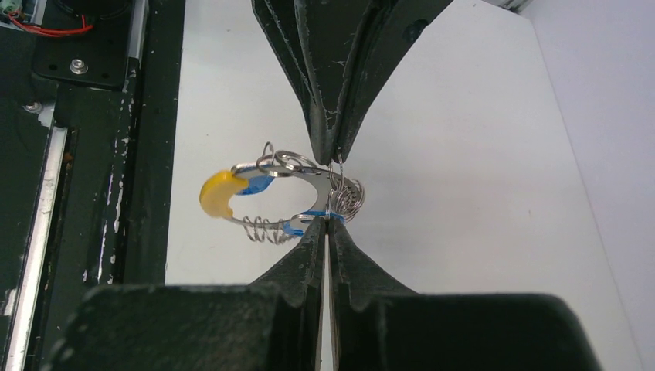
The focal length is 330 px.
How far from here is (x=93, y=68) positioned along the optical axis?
0.317 meters

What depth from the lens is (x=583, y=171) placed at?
62.7 centimetres

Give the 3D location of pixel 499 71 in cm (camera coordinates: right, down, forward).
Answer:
(31.9, -21.6, 62.3)

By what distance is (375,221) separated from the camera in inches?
16.04

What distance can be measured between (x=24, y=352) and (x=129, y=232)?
107 millimetres

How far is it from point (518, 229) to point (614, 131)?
0.279 meters

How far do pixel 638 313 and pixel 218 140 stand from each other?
70.2cm

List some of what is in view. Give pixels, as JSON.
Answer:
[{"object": "keyring", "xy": [266, 166]}]

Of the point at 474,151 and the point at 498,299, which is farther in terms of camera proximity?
the point at 474,151

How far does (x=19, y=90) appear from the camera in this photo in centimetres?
29.0

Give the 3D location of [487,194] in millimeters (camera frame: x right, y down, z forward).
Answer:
(240, 13, 506)

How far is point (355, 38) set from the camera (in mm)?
99

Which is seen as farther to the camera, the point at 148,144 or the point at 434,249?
the point at 434,249

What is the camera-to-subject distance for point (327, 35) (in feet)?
0.316

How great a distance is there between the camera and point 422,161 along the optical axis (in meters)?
0.471

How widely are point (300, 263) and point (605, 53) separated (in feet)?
2.535

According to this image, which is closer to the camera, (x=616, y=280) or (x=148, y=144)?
(x=148, y=144)

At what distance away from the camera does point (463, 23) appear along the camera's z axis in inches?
24.57
